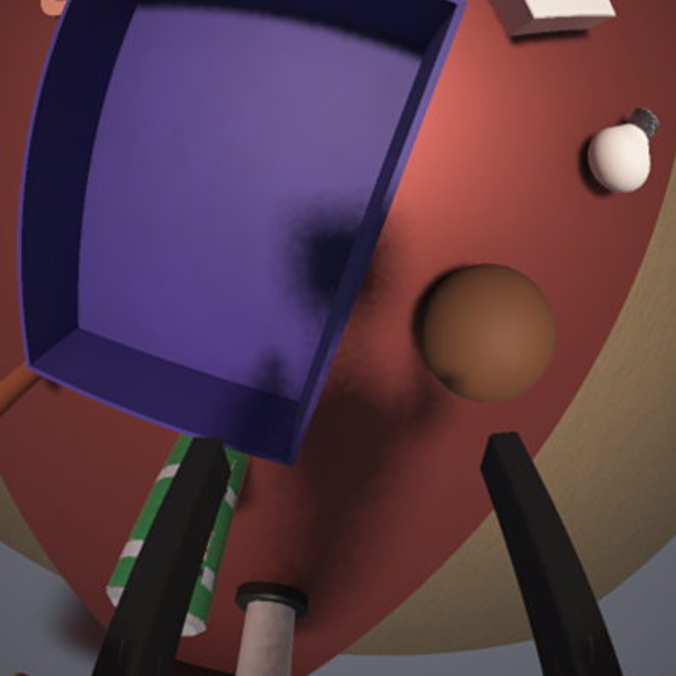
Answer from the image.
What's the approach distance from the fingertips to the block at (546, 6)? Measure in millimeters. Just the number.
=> 83
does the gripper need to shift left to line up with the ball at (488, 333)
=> No
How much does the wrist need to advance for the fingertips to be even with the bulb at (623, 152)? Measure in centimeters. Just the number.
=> 8.1
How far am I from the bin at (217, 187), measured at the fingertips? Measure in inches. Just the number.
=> 5.6
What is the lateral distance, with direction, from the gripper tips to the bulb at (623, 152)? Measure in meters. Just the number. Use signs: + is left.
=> -0.133
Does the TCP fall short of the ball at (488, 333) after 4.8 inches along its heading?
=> No
